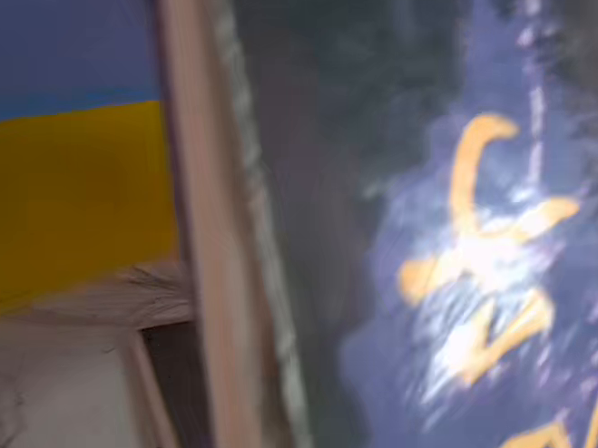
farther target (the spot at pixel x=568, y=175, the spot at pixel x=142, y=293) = spot at pixel x=142, y=293
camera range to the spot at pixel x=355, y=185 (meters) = 0.067
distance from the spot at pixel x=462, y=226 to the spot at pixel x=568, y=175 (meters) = 0.022
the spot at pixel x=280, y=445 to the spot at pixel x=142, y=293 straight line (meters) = 0.317
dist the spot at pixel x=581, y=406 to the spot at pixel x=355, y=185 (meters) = 0.052
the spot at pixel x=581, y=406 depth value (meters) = 0.087
